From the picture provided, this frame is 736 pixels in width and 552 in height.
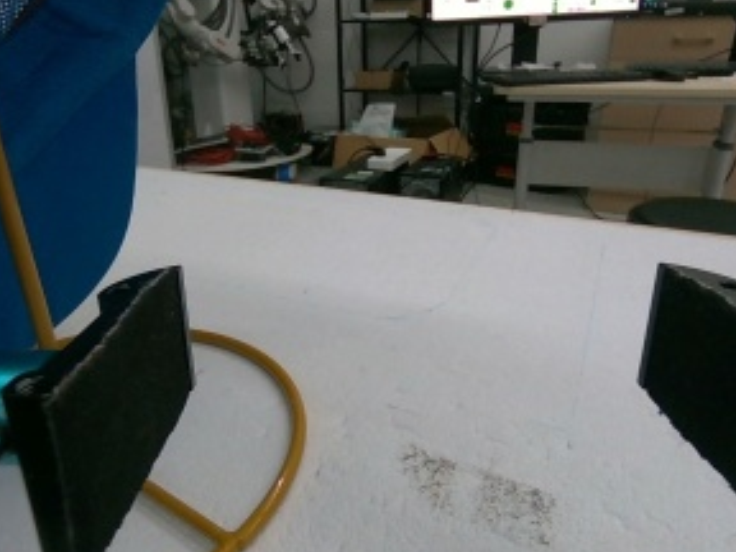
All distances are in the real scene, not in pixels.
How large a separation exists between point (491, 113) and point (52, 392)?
279.2 cm

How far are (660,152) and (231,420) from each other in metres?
1.88

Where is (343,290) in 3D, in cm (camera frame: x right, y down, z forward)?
(-1.4, 0.8, 31.2)

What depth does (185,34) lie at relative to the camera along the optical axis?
8.309ft

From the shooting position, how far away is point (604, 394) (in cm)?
22.1

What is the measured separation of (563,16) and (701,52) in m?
0.90

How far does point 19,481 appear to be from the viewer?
0.18 meters

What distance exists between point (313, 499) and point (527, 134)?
1747mm

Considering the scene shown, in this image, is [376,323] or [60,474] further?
[376,323]

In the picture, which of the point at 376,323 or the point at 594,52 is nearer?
the point at 376,323

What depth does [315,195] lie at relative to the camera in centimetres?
48.9

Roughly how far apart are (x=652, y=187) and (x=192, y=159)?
1.89 metres

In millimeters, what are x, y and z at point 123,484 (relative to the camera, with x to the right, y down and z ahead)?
(-33, 28, 74)

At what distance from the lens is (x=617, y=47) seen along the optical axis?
2228 mm

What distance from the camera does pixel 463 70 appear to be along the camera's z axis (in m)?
3.08

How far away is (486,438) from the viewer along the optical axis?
199 millimetres

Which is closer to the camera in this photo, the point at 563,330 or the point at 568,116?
the point at 563,330

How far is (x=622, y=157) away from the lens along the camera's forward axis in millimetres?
1784

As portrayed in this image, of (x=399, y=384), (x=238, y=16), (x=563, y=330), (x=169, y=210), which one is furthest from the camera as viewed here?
(x=238, y=16)

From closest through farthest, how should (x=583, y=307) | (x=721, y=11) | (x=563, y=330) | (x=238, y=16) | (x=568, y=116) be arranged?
(x=563, y=330) → (x=583, y=307) → (x=721, y=11) → (x=568, y=116) → (x=238, y=16)

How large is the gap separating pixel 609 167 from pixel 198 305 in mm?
1777

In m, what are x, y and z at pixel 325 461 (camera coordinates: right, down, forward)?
(-0.014, 0.063, 0.189)

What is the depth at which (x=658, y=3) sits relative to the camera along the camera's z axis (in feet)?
5.17
